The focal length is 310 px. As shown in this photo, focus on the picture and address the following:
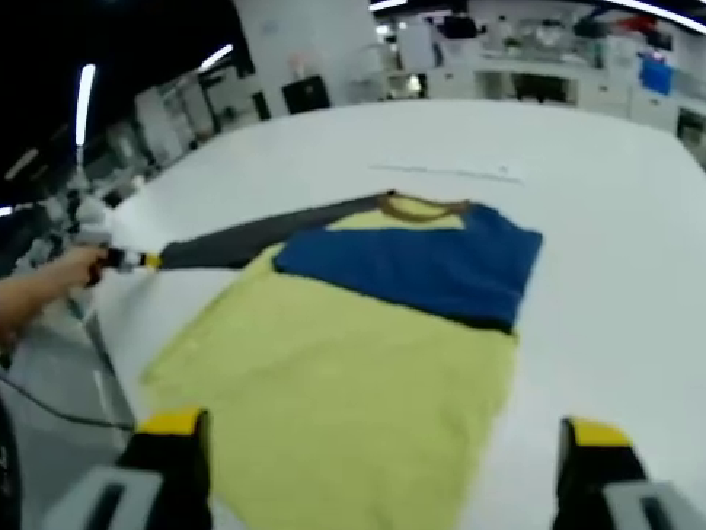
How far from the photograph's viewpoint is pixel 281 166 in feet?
2.48

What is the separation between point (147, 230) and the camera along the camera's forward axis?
0.74m

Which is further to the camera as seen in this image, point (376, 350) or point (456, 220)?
point (456, 220)

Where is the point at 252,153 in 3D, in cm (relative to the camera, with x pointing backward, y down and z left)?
(-99.5, -39.5, 36.1)

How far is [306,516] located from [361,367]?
13.3 cm

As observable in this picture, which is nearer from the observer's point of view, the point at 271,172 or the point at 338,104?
the point at 271,172

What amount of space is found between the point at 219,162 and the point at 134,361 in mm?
949

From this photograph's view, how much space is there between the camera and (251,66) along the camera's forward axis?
2.69m

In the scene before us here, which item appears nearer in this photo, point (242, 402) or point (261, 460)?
point (261, 460)

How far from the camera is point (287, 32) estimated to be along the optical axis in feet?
7.42

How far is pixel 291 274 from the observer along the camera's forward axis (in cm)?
37.3

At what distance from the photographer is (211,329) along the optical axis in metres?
0.34

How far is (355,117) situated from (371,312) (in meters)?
0.92

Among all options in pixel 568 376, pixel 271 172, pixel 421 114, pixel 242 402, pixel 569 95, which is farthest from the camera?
pixel 569 95

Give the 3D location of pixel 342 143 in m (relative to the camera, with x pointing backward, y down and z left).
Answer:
(-0.768, -0.323, 0.031)

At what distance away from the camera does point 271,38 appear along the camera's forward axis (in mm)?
2370

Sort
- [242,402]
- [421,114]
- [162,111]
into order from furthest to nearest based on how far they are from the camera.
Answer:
[162,111]
[421,114]
[242,402]

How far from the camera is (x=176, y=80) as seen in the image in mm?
4422

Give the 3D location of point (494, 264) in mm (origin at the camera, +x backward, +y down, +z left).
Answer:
(-290, -1, -145)

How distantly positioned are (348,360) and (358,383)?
0.085 ft

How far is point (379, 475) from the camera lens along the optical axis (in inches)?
6.83

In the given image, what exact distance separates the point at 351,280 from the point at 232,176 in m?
0.68

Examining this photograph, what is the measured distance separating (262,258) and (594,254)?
0.42m
